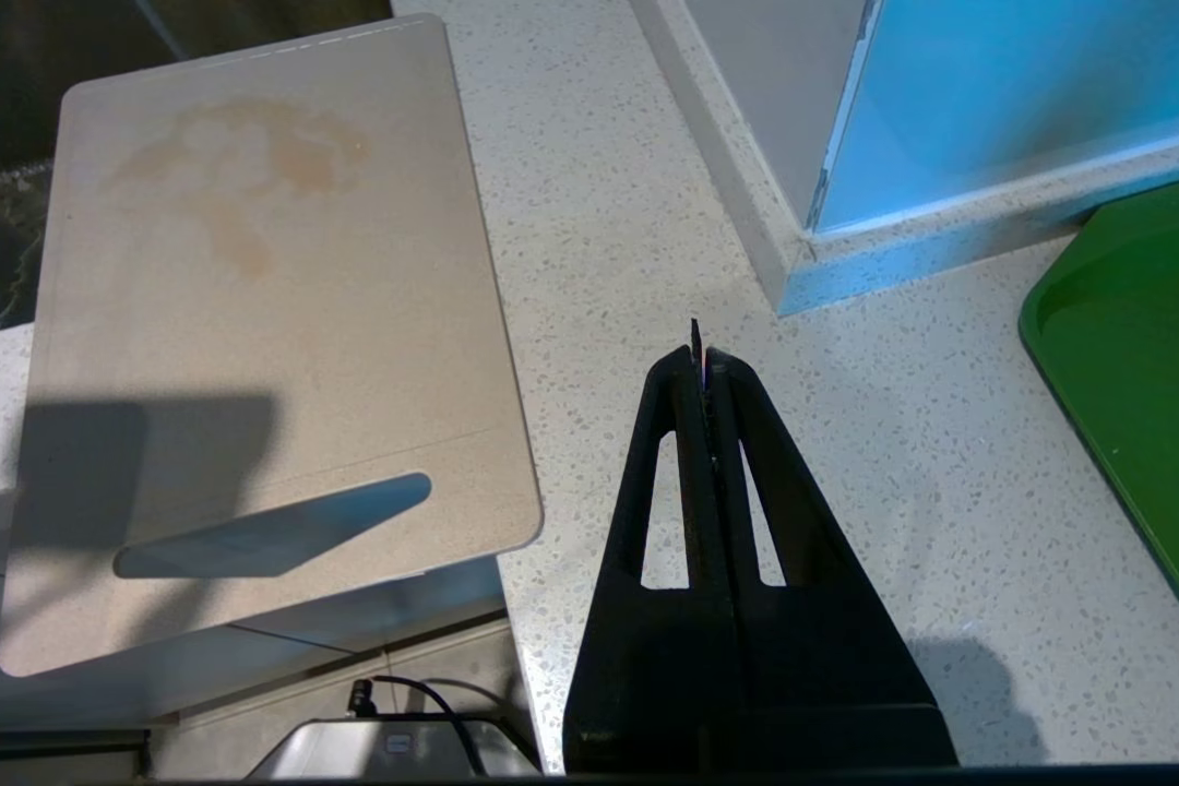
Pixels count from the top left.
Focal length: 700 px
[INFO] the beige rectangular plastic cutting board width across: 25.8 centimetres
